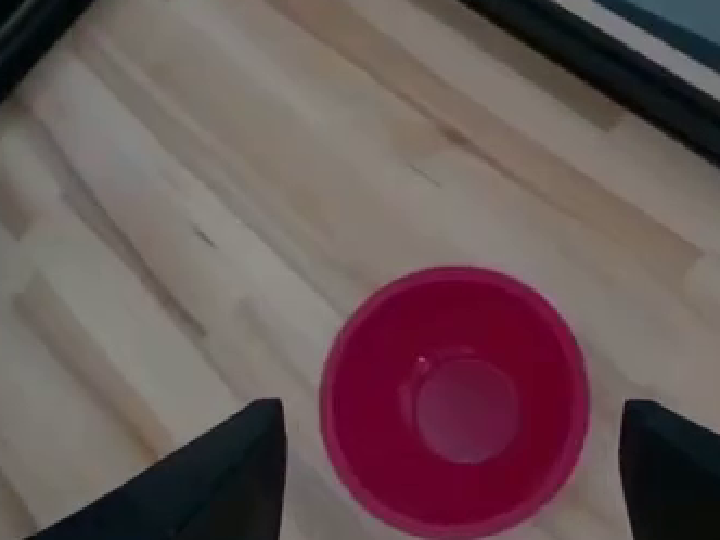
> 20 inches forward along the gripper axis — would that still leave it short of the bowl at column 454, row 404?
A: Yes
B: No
B: No
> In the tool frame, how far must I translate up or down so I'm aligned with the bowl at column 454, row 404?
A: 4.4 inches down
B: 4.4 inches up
A: 4.4 inches down
